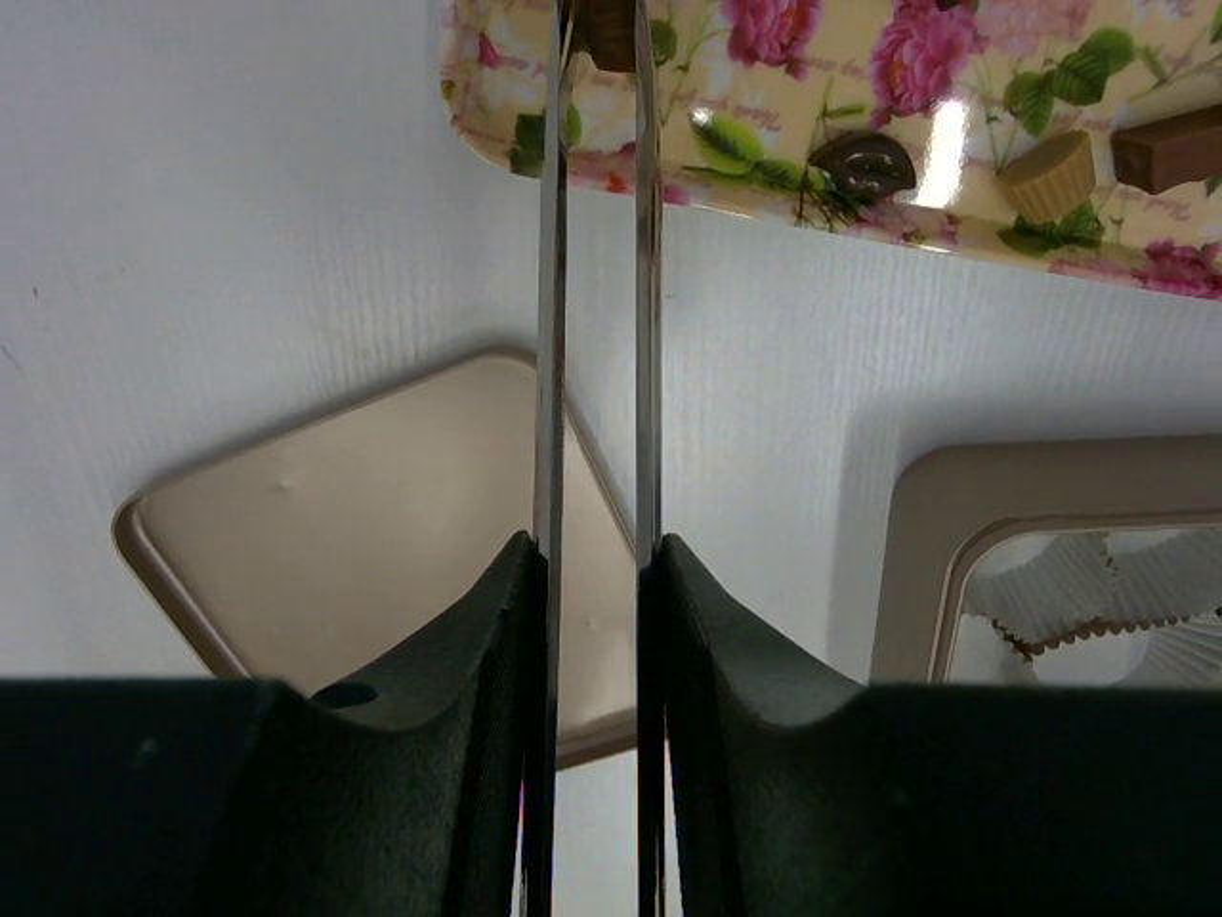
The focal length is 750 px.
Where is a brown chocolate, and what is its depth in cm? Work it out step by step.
Position in the image: (1165, 153)
Edges: (1163, 121), (1179, 182)
Size in the image = sqrt((1179 - 1163)**2 + (182 - 121)**2) = 63 px
Actual size ~ 1.9 cm
Distance = focal length * actual size / size in the image = 750 * 1.9 / 63 = 22.6 cm
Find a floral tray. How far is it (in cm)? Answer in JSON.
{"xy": [969, 81], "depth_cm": 22.0}
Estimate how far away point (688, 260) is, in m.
0.25
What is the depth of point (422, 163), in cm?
23.6
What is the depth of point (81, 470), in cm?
28.4
